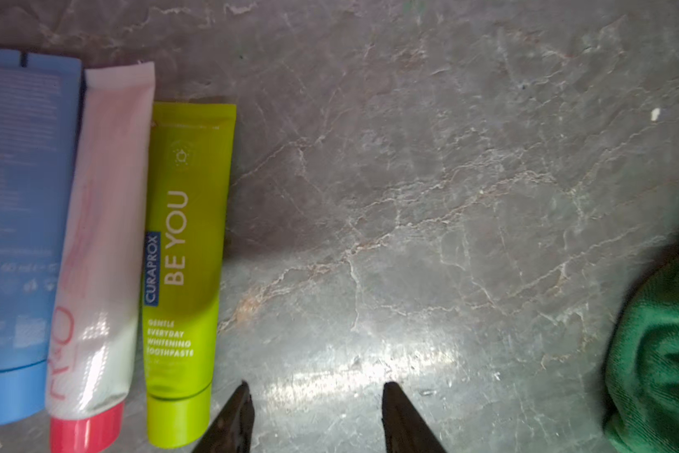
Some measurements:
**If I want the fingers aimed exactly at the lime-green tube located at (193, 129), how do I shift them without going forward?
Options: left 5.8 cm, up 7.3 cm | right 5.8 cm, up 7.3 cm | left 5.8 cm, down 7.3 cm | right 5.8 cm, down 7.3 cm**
left 5.8 cm, up 7.3 cm

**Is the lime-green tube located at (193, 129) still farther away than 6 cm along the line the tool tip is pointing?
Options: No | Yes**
Yes

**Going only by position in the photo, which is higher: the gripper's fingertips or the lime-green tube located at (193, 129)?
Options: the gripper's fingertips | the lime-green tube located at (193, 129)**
the lime-green tube located at (193, 129)

